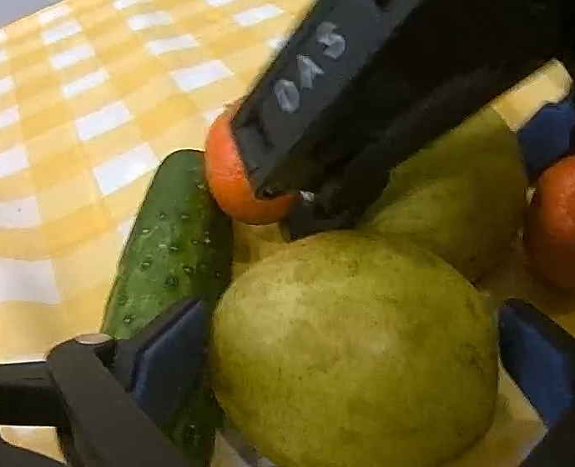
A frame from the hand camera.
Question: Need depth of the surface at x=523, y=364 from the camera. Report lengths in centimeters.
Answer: 12 cm

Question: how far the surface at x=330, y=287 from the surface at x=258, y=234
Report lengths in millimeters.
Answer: 100 mm

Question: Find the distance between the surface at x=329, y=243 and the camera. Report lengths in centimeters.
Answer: 13 cm

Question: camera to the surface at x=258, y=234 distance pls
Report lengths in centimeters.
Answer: 22 cm

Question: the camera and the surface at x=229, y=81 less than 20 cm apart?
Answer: No

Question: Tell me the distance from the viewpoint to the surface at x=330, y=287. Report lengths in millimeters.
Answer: 123 mm

